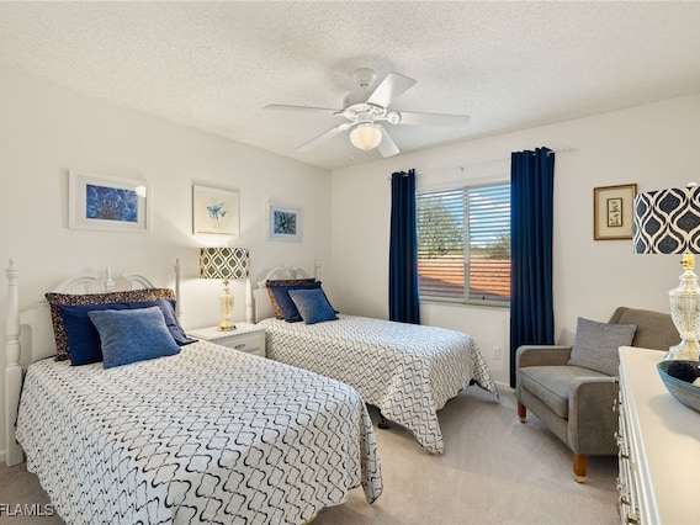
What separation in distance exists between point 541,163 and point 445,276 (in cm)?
146

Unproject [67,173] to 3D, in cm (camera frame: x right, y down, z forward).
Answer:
(-203, -64, 265)

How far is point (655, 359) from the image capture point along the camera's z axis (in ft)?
4.89

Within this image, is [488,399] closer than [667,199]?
No

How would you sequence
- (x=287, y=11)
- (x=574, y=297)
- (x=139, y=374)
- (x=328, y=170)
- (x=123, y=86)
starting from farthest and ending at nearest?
1. (x=328, y=170)
2. (x=574, y=297)
3. (x=123, y=86)
4. (x=139, y=374)
5. (x=287, y=11)

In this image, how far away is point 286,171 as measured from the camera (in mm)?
4283

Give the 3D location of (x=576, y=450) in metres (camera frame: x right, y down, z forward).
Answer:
(1.34, 1.11, 2.06)

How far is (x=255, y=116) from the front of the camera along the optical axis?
3075 mm

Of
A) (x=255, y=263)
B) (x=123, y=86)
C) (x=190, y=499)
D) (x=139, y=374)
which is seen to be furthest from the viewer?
(x=255, y=263)

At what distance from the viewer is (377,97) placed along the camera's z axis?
204 cm

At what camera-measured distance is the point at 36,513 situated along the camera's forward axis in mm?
1926

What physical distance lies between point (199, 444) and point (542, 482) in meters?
1.96

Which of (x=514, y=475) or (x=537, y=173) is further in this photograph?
(x=537, y=173)

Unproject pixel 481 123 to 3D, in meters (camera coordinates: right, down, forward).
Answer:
(1.19, -1.25, 3.18)

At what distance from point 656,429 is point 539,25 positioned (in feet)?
6.29

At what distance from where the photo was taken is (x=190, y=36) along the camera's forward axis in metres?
1.99

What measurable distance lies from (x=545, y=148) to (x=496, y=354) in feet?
6.58

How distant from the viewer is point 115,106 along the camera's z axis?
2868 mm

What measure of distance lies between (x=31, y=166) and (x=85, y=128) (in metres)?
0.46

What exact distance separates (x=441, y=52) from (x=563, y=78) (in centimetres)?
94

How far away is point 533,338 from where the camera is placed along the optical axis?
3.22 meters

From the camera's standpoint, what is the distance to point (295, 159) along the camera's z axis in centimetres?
437

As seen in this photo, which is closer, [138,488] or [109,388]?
[138,488]
